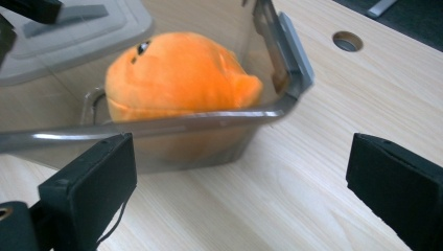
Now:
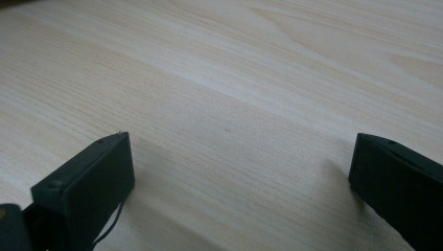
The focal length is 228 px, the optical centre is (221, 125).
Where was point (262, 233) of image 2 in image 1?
out of view
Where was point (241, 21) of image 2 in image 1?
[323, 219]
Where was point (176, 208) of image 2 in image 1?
out of view
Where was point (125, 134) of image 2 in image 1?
on the gripper
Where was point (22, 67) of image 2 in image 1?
[195, 220]
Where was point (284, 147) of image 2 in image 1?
out of view
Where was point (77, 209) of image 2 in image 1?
on the gripper
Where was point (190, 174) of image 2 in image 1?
out of view
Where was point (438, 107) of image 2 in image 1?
out of view
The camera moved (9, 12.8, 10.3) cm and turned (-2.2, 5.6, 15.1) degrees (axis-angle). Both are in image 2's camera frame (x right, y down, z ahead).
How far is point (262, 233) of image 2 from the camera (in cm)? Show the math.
Match in image 1: out of view, so can't triangulate
Depth ≈ 9.0 cm
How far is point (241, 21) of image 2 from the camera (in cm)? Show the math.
Match in image 1: (323, 219)
Lens distortion: small
With the camera's turn undone = (323, 219) rotated by (2.2, -5.6, -15.1) degrees = (315, 180)
Shift in y = 180 − 21 = 159 px
Pixels from centre = 180 − 125 = 55 px
Depth = (focal length × move down − pixels from centre × move ahead) / shift = (228 × 12.8 − 55 × 10.3) / 159 = (2918.4 − 566.5) / 159 = 2351.9 / 159 = 14.8 cm
